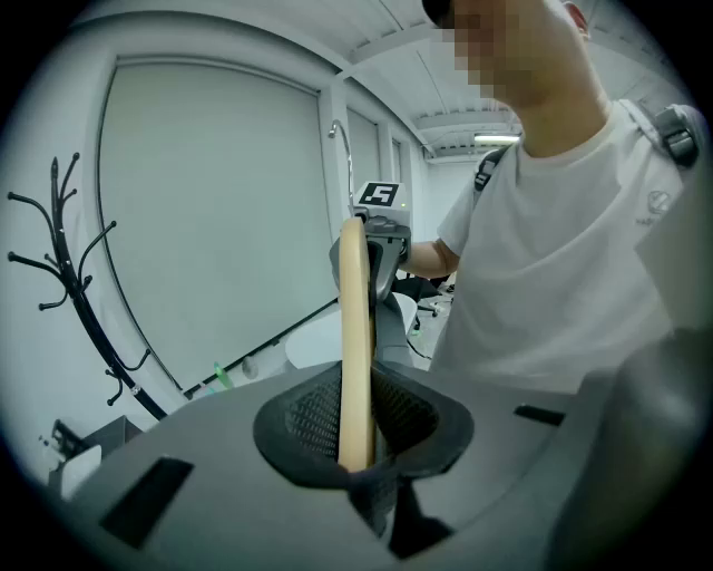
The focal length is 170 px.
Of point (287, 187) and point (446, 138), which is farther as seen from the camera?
point (446, 138)

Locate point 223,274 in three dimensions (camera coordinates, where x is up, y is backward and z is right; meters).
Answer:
(0.059, -0.873, -0.825)

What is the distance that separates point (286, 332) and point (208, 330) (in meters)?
0.709

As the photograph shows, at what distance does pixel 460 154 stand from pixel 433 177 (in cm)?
102.0

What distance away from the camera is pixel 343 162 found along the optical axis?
1327 millimetres

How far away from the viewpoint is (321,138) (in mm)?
1251

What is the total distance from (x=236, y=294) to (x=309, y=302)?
642 mm

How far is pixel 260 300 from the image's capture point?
1.100 m

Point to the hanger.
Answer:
[354,347]

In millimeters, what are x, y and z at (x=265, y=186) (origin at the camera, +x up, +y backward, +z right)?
(683, -991, -640)

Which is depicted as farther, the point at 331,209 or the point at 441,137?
the point at 441,137

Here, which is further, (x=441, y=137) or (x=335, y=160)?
(x=441, y=137)

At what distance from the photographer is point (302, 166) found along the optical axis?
1.186 metres

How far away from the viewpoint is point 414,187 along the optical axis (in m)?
2.950

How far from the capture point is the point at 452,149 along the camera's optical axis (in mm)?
3485

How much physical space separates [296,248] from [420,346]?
1.554m

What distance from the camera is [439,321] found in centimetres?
204.5

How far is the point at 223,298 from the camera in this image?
2.901 ft
